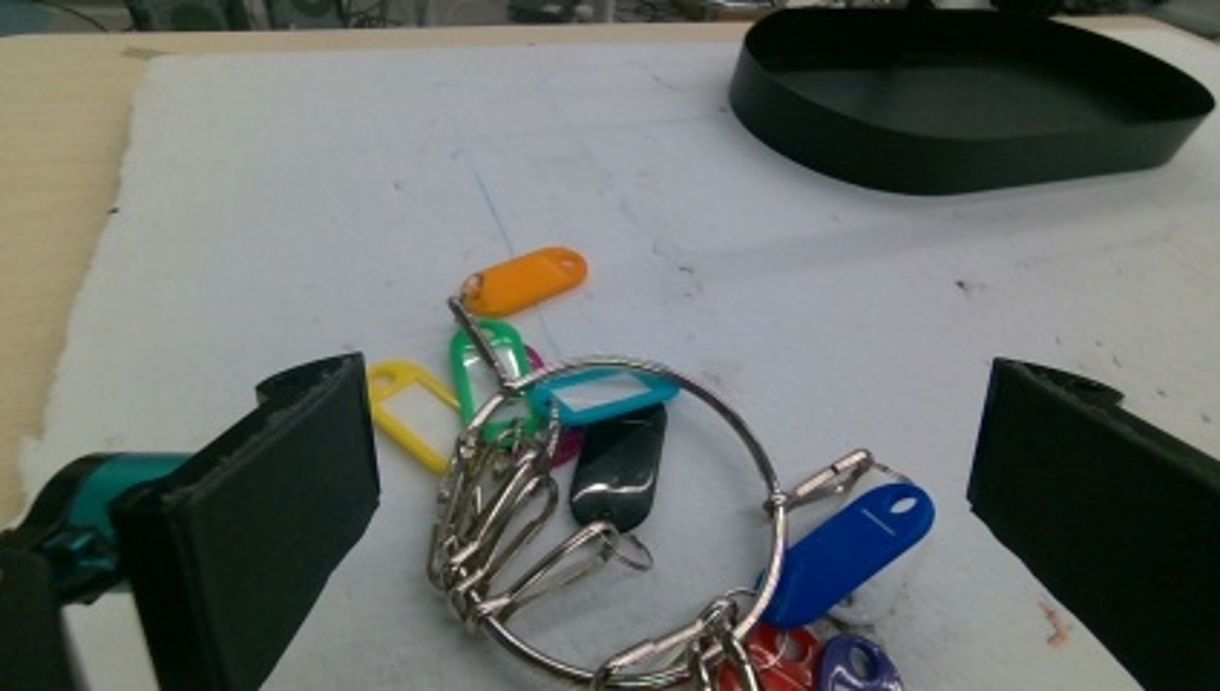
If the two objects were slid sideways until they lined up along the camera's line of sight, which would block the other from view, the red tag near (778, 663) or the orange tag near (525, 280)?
the red tag
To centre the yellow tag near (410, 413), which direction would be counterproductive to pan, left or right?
right
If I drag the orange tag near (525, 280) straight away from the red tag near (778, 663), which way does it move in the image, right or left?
left
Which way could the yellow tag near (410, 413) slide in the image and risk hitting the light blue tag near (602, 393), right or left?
right
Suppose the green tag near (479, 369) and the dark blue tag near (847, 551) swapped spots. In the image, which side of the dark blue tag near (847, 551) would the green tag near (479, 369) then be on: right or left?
right
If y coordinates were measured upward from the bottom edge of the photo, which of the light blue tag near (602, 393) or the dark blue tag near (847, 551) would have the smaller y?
the dark blue tag
